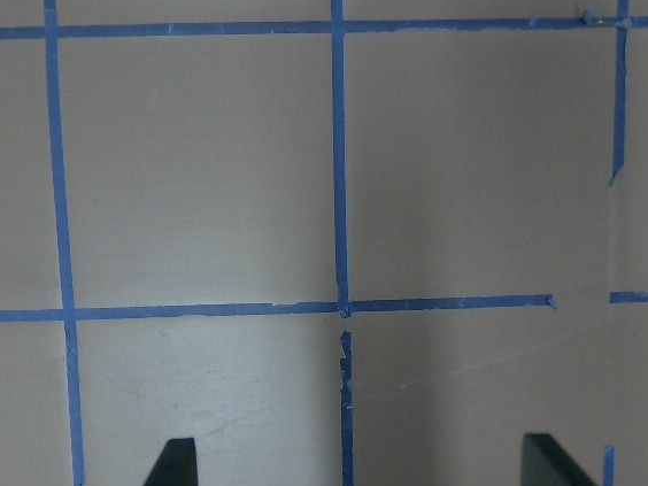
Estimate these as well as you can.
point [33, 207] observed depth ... 17.9 inches.
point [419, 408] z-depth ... 18.9 inches.
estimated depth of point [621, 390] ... 19.1 inches.
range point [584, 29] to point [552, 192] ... 5.6 inches.
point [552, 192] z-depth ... 18.5 inches.
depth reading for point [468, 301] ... 18.7 inches.
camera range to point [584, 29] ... 18.1 inches.
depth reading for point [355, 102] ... 18.0 inches.
